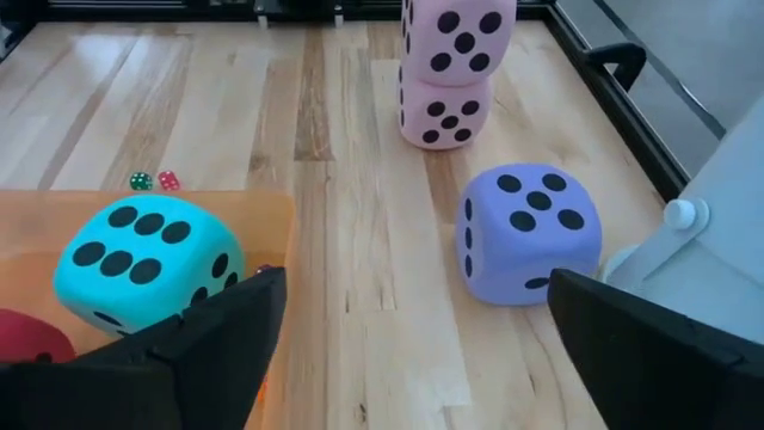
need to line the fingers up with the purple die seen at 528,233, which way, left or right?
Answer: right
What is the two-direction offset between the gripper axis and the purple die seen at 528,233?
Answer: 8.1 centimeters to the right / 4.1 centimeters down
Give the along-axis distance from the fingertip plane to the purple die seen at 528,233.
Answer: about 13.2 centimeters
